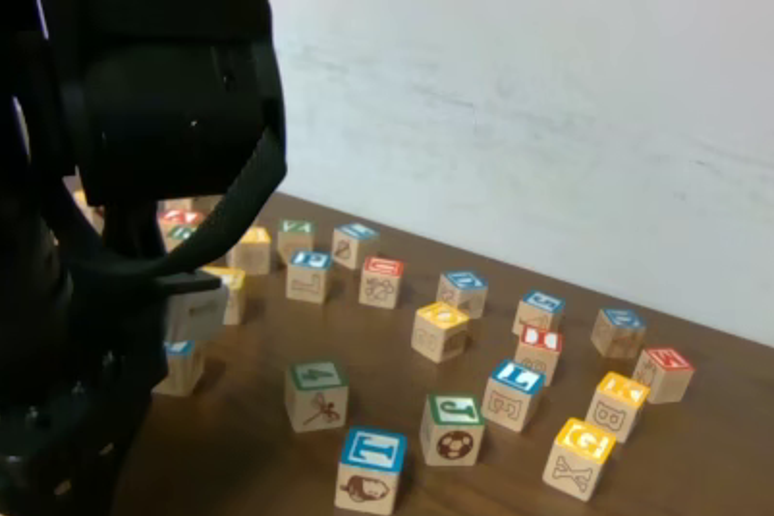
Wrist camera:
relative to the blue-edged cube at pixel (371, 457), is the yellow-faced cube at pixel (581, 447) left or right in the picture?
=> right
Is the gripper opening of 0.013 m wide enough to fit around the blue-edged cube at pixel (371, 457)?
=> No.
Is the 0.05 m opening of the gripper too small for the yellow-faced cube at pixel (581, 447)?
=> No.
